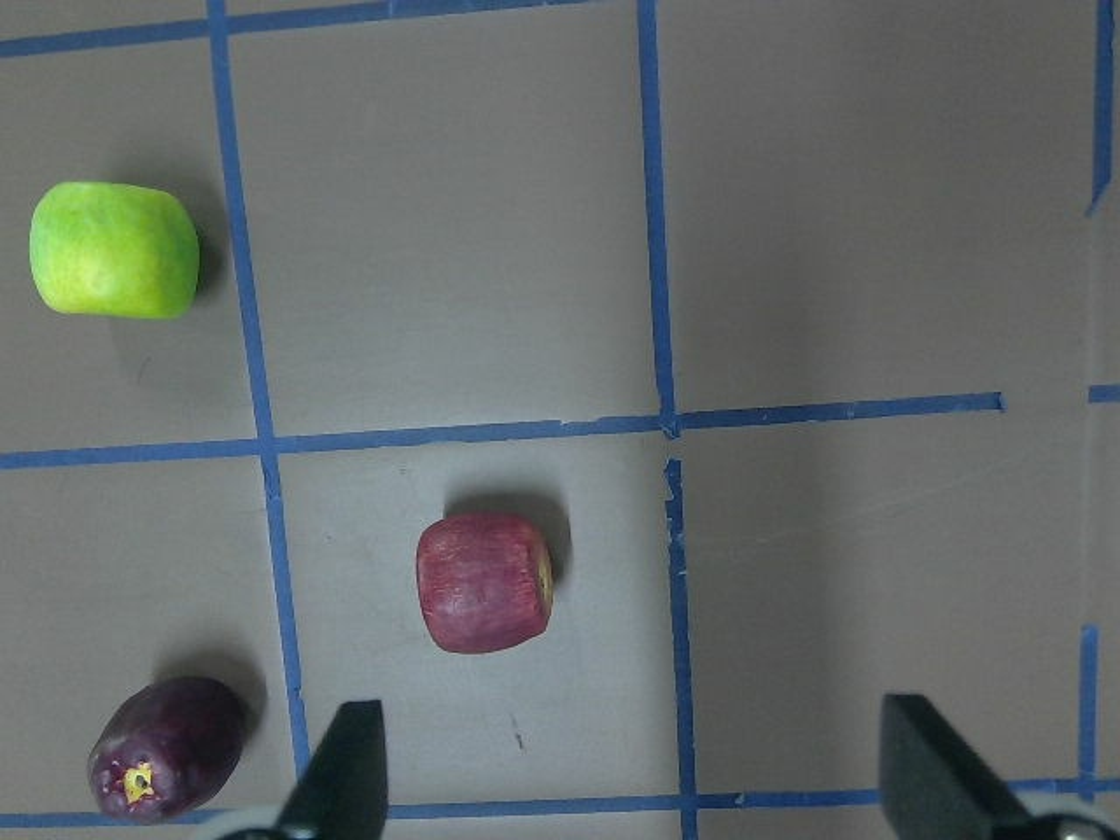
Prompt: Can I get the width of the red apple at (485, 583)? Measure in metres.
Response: 0.074

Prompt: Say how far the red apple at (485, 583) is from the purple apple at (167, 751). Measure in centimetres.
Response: 20.0

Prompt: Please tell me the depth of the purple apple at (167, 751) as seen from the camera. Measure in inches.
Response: 17.3

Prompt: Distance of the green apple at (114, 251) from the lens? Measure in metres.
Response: 0.410

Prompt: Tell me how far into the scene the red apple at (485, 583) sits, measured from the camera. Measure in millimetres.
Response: 423

